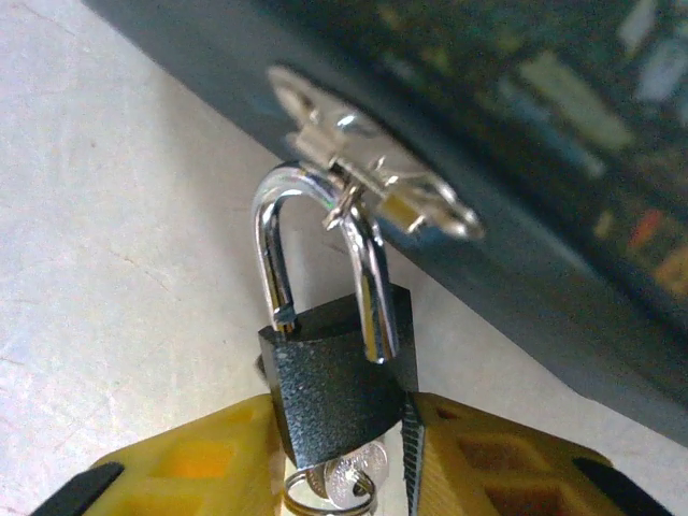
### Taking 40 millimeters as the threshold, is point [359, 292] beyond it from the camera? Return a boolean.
True

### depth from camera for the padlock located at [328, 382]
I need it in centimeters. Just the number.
8

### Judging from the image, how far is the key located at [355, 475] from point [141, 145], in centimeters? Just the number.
9

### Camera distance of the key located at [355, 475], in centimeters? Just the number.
9

